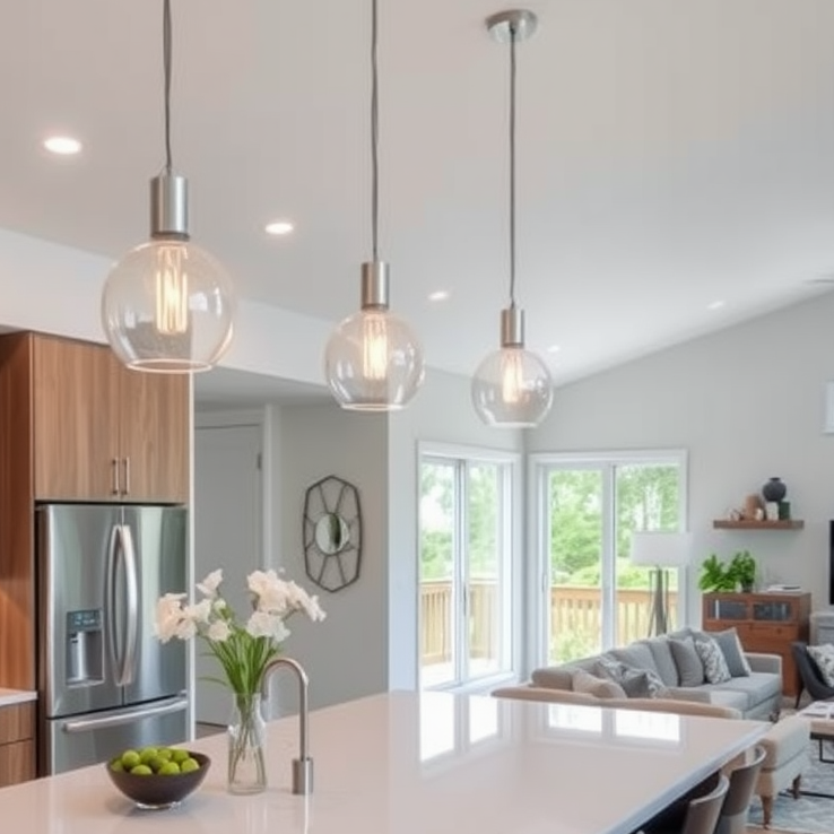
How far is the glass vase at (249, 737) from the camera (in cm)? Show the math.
Edges: (247, 697), (246, 794)
Physical span ≈ 23.2 cm
Span in pixels = sqrt((247 - 246)^2 + (794 - 697)^2) = 97 px
Focal length ≈ 1060 px
Depth = focal length * physical span / span in pixels = 1060 * 23.2 / 97 = 253.5 cm
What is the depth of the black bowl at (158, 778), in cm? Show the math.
Edges: (106, 770), (209, 767)
Physical span ≈ 22.3 cm
Span in pixels = sqrt((209 - 106)^2 + (770 - 767)^2) = 103 px
Depth = focal length * physical span / span in pixels = 1060 * 22.3 / 103 = 229.5 cm
